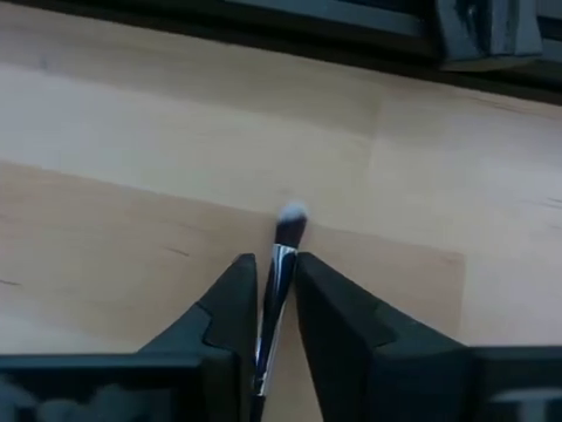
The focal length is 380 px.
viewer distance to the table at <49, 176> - 10.9 centimetres
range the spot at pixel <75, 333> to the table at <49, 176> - 4.7 centimetres
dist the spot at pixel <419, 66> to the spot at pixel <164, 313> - 10.6 centimetres
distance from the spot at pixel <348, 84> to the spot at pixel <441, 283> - 6.5 centimetres
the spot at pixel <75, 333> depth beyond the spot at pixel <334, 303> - 2.7 centimetres
